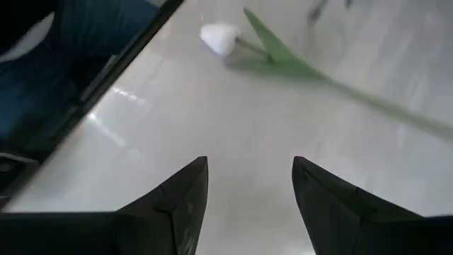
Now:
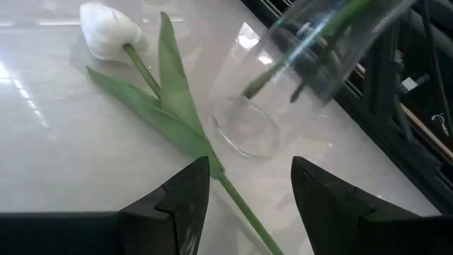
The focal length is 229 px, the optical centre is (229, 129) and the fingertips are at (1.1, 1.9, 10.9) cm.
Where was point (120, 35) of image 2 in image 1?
[231, 38]
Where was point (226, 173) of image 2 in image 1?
[332, 77]
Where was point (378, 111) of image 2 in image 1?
out of view
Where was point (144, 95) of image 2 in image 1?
[261, 60]
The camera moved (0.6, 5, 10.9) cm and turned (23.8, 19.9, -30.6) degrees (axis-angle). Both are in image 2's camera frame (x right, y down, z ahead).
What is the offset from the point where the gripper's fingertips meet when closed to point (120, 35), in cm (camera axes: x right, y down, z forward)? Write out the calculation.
Match in image 1: (231, 38)
Lens distortion: small
With the camera's turn undone = (231, 38) rotated by (-23.8, -19.9, 30.6) degrees = (175, 125)
Disparity in y = 125 − 35 = 90 px
Pixels from centre = 125 − 129 = -4 px
Depth = (focal length × move down − pixels from centre × move ahead) ÷ disparity = (229 × 5 − (-4) × 10.9) ÷ 90 = (1145 − (-43.6)) ÷ 90 = 1188.6 ÷ 90 = 13.2 cm
Right of the camera = (x − centre x) × depth ÷ focal length = (120 − 229) × 13.2 ÷ 229 = -6.3 cm
Down from the camera = (y − centre y) × depth ÷ focal length = (35 − 129) × 13.2 ÷ 229 = -5.4 cm
From the fingertips = (right, down, depth) − fingertips = (-6.3, -5.4, 13.2) − (1.1, 1.9, 10.9) = (-7.4, -7.3, 2.3) cm
Would the fingertips close on that exact spot? no
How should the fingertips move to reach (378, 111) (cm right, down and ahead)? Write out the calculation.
Match in image 1: out of view, so can't triangulate
Estimated depth ≈ 22.1 cm
Right of the camera ≈ 14.6 cm
Down from the camera ≈ -1.7 cm
From the fingertips = (right, down, depth) − fingertips = (14.6, -1.7, 22.1) − (1.1, 1.9, 10.9) = (13.5, -3.6, 11.2) cm
Would the fingertips close on that exact spot? no
